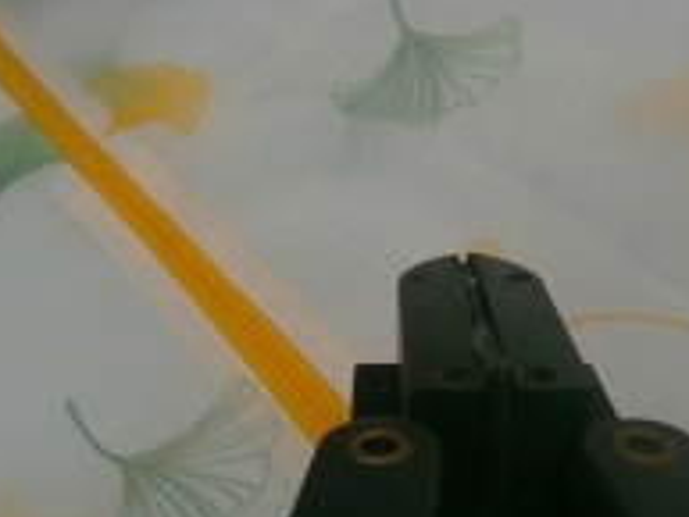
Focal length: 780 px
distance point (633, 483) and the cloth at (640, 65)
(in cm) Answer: Looks like 16.3 centimeters.
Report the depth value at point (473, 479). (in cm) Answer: 7.6 centimeters or so.
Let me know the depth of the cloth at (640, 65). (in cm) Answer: Around 20.0 centimeters.
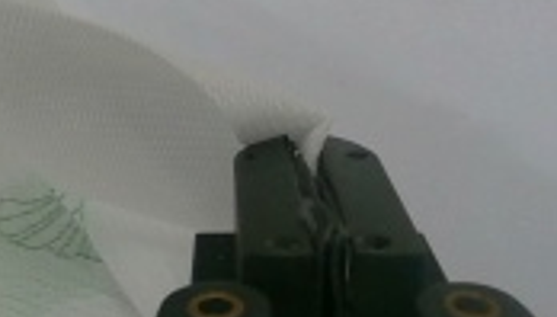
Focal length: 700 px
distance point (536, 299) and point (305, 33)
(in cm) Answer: Looks like 8.7 centimeters.
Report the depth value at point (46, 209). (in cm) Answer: 16.8 centimeters or so.
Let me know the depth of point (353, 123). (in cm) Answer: Around 17.0 centimeters.
